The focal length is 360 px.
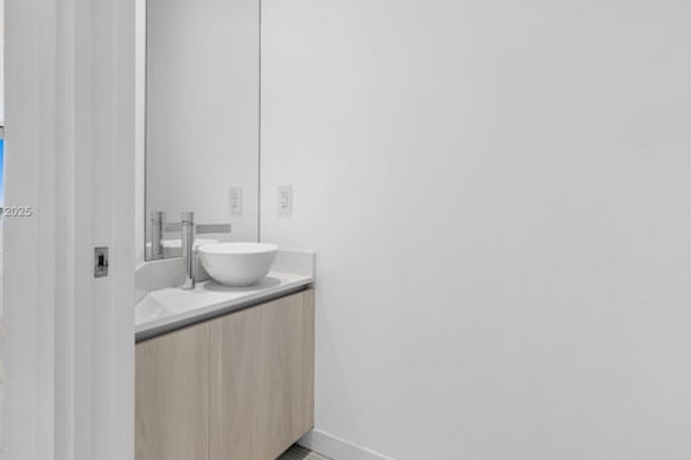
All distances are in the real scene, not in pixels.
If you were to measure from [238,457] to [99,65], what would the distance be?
121 centimetres

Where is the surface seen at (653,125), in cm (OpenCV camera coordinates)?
(80, -28, 105)

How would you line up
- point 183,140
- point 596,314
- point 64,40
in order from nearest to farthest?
point 64,40 < point 596,314 < point 183,140

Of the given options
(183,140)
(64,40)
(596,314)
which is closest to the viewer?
(64,40)

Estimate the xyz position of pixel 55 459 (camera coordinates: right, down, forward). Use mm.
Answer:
(-519, 410, 612)

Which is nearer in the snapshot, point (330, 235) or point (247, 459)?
point (247, 459)

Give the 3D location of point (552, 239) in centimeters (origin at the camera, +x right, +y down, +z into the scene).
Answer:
(61, 3, 118)

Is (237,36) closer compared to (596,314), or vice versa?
(596,314)

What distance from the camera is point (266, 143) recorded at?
164 cm

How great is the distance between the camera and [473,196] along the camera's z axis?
1273mm

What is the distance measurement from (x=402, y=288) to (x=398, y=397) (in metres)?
0.41

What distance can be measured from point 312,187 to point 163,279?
2.28 feet

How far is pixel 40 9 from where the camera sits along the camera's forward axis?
0.57m

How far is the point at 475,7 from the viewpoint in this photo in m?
1.24

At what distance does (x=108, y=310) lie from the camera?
2.18 feet

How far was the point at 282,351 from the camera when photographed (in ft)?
4.54

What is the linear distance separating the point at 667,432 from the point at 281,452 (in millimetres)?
1168

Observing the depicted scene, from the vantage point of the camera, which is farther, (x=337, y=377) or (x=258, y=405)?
(x=337, y=377)

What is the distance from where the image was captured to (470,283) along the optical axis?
1.30m

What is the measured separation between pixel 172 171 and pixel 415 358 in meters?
1.15

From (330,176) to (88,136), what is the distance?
98 centimetres

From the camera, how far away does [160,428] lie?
91cm

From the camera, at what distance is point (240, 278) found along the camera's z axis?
4.20ft
